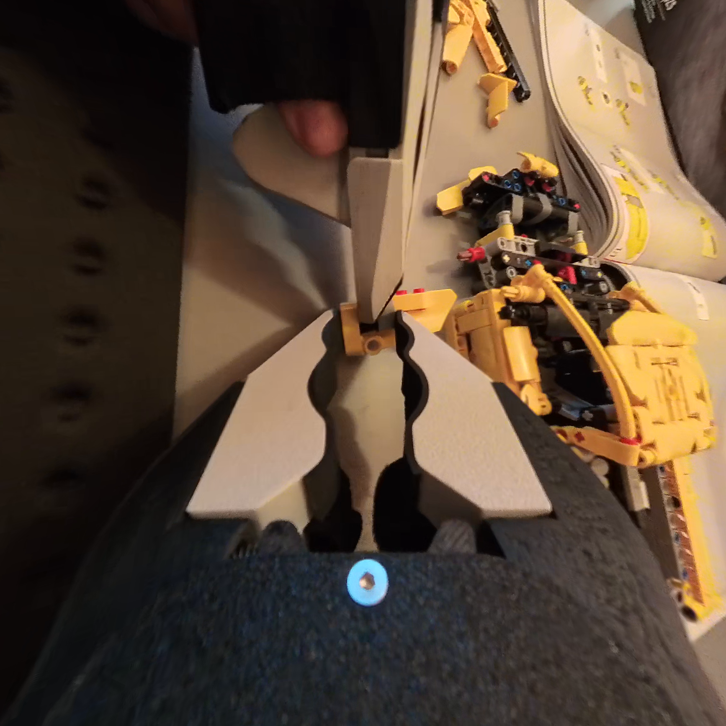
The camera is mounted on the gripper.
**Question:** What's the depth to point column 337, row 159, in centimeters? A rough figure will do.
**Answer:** 10 centimeters.

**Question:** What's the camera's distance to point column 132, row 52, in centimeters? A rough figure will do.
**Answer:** 12 centimeters.

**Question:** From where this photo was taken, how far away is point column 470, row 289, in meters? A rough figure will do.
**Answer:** 0.19 meters.

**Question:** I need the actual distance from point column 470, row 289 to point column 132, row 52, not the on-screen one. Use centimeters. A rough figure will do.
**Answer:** 17 centimeters.

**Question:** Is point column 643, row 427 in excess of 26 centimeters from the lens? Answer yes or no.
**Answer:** No.

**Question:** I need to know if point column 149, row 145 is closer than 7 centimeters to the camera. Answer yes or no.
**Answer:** No.

